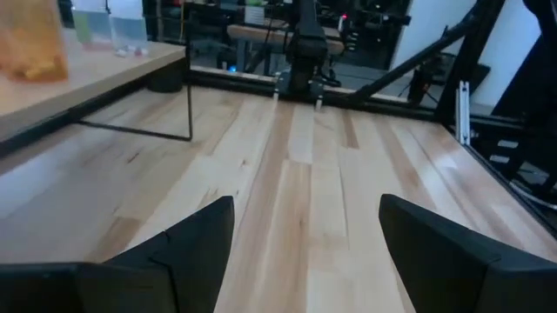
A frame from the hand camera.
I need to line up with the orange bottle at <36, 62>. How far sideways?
Left: 7.6 in.
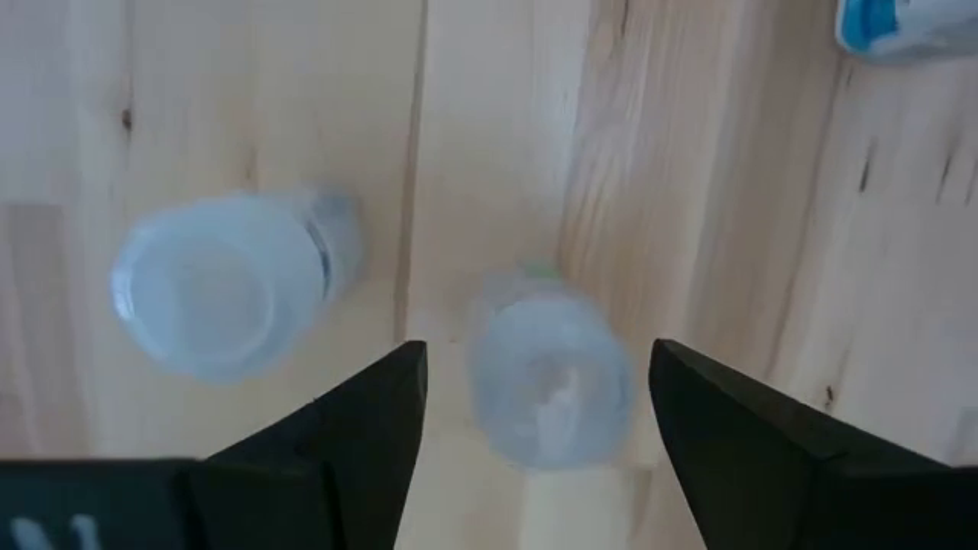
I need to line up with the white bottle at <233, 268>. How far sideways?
Left: 2.1 in.
